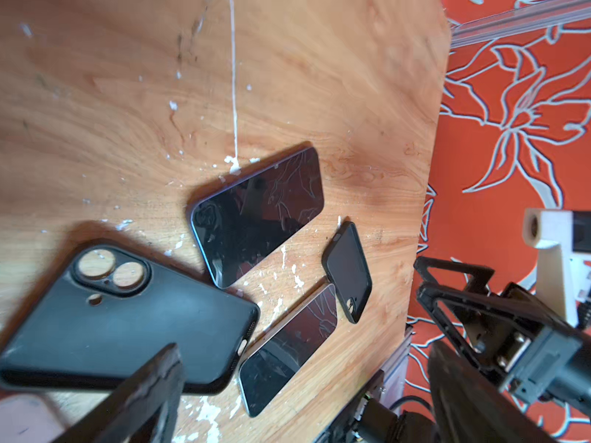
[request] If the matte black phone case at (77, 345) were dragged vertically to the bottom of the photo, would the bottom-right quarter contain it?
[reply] No
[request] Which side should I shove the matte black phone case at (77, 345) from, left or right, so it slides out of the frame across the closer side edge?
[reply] Right
